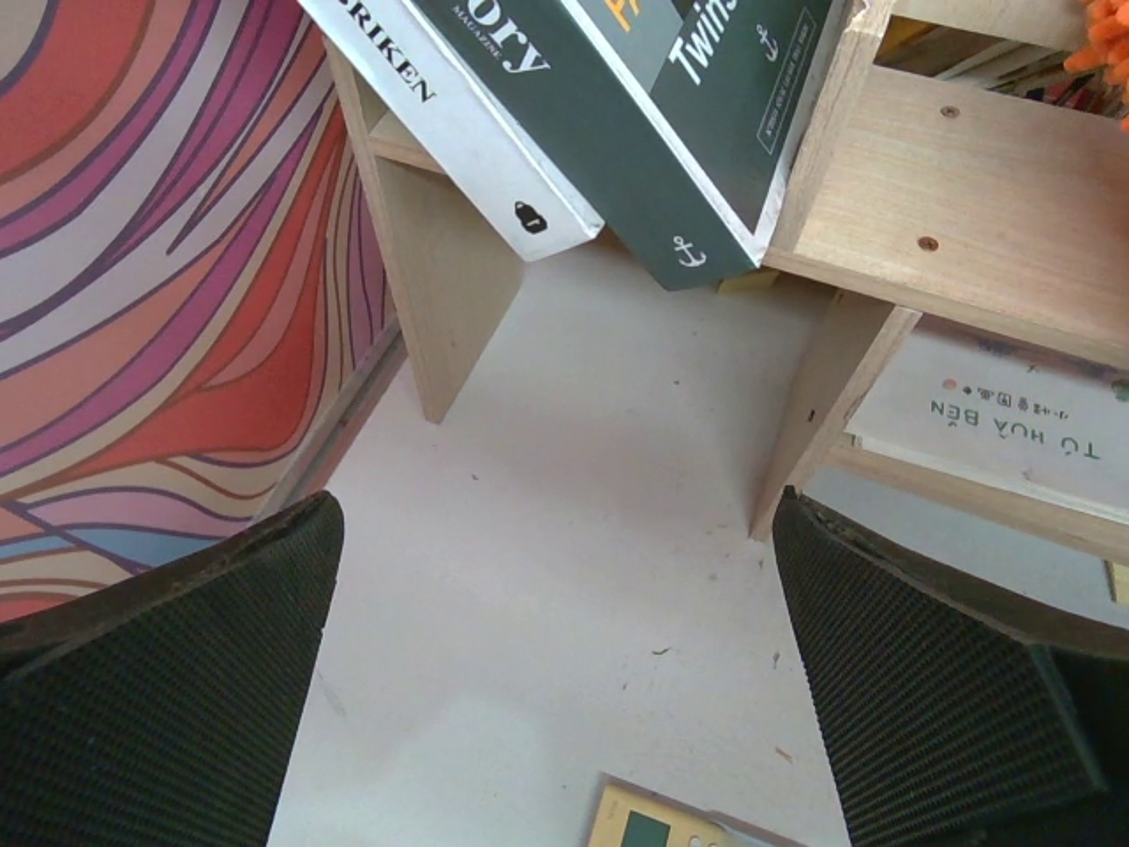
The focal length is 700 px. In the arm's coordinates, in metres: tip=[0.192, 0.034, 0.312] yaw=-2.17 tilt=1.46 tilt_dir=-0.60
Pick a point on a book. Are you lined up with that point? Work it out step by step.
Book: pixel (385, 39)
Going straight down, the gripper lands at: (548, 740)
Offset right in the image ≈ -0.052 m
Offset up in the image ≈ 0.136 m
Image right, in the arm's axes = (cos(yaw), sin(yaw)) = (cos(-2.17), sin(-2.17)) = (-0.564, -0.826)
Image up, in the arm's axes = (-sin(yaw), cos(yaw)) = (0.826, -0.564)
Move = offset right · image right + offset up · image up = -0.052 · (-0.564, -0.826) + 0.136 · (0.826, -0.564) = (0.142, -0.034) m
New position = tip + move = (0.192, 0.034) + (0.142, -0.034) = (0.334, 0.000) m
Distance to move = √(0.142² + (-0.034)²) = 0.146 m
Lined up (within 0.02 m)? 0.146 ≥ 0.02, so no
